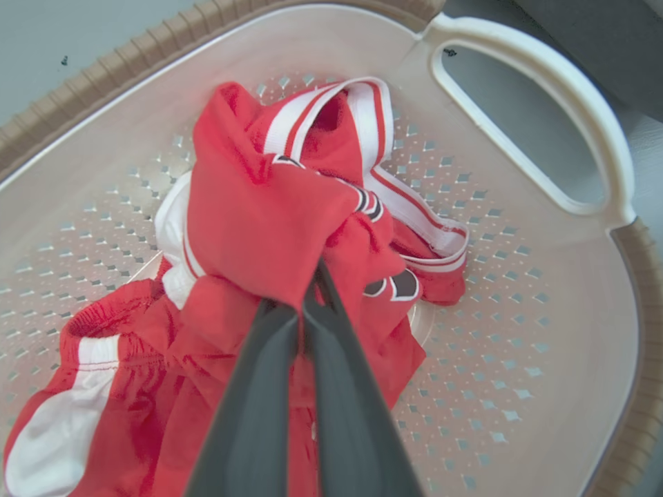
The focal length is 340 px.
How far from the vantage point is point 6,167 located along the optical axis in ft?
0.349

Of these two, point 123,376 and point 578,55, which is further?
point 578,55

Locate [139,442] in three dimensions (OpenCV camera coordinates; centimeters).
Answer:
(-9.6, 9.7, 16.3)

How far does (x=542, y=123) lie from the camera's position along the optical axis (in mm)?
332

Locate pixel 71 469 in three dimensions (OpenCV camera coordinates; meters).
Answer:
(-0.114, 0.098, 0.140)

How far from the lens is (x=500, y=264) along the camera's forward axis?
19.9cm

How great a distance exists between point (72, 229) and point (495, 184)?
20.7 centimetres

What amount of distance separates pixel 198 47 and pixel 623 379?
214mm

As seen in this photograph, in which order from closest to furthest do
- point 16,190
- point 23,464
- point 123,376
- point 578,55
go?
point 16,190, point 23,464, point 123,376, point 578,55

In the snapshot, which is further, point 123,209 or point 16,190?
point 123,209

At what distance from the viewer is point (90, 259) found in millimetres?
181

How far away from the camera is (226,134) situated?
0.141m

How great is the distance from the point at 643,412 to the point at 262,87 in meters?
0.211

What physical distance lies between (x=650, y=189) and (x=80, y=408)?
50.2 cm

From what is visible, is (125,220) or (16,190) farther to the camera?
(125,220)

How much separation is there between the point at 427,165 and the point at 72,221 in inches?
7.26

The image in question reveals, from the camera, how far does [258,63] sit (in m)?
0.151

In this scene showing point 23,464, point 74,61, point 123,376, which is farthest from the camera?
point 74,61

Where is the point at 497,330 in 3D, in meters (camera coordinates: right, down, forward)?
(0.097, 0.048, 0.204)

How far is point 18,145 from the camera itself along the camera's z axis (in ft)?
0.344

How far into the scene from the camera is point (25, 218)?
12.7 centimetres

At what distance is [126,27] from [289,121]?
232mm

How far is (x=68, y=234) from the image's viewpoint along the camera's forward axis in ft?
0.503
